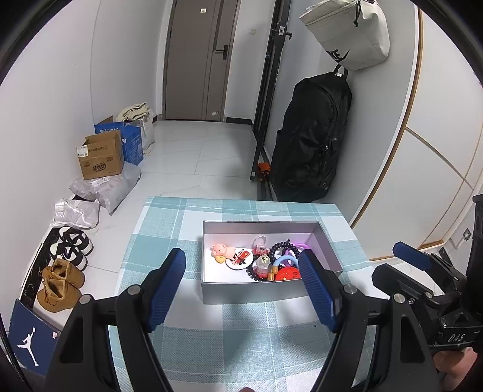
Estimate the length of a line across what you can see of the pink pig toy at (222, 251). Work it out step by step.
Real span ~ 3.7 cm
Edge pixels: (211, 255), (234, 248)
Span in pixels = sqrt((234 - 211)**2 + (255 - 248)**2) = 24 px
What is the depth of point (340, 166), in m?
0.52
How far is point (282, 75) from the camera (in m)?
1.03
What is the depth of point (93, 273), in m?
0.56
